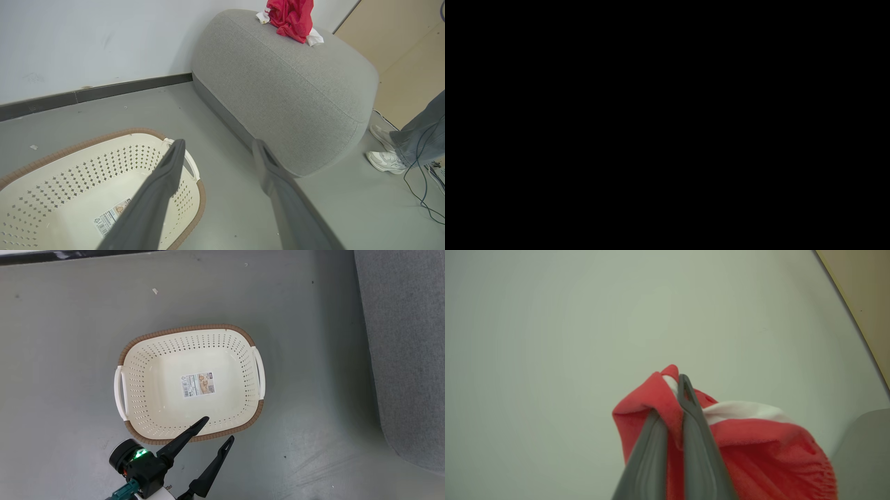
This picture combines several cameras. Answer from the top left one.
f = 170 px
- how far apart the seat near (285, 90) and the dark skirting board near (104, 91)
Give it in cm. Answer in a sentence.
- The seat near (285, 90) and the dark skirting board near (104, 91) sit about 53.1 cm from each other.
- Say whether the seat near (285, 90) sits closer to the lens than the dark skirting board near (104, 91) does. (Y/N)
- Y
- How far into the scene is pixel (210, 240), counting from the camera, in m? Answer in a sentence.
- In camera coordinates, pixel (210, 240) has a depth of 0.400 m.
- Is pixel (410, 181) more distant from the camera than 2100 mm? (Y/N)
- N
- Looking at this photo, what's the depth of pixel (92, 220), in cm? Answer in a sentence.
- Along the camera's viewing axis, pixel (92, 220) is 33.6 cm out.
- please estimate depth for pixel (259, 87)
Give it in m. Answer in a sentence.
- In camera coordinates, pixel (259, 87) has a depth of 0.457 m.
